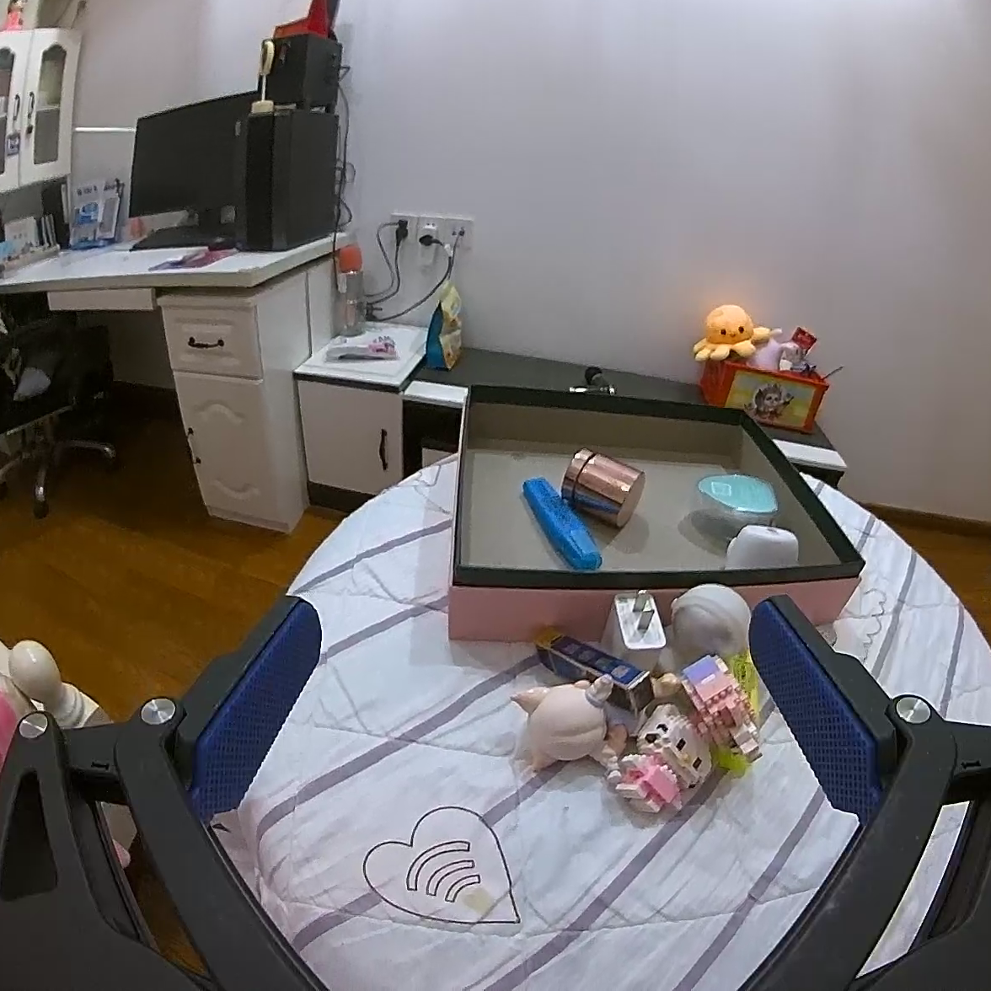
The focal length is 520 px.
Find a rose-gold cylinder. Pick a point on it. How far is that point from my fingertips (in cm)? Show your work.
Where the fingertips would meet: at (529, 585), depth ≈ 13.1 cm
Rose-gold cylinder: at (601, 486), depth ≈ 37.8 cm
Forward = object depth − fingertip depth = 37.8 − 13.1 = 24.7 cm
Right of the fingertips ≈ 5.2 cm
Down from the fingertips ≈ -0.8 cm
Straight-line distance = √(forward² + right² + down²) = √(24.7² + 5.2² + (-0.8)²) = 25.3 cm
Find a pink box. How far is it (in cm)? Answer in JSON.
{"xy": [511, 589], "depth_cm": 27.6}
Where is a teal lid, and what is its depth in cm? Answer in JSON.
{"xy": [732, 490], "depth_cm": 39.7}
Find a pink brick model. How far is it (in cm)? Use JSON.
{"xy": [722, 715], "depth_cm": 20.7}
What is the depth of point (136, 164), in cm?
113.2
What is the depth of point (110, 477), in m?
1.36
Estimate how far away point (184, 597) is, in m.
1.05
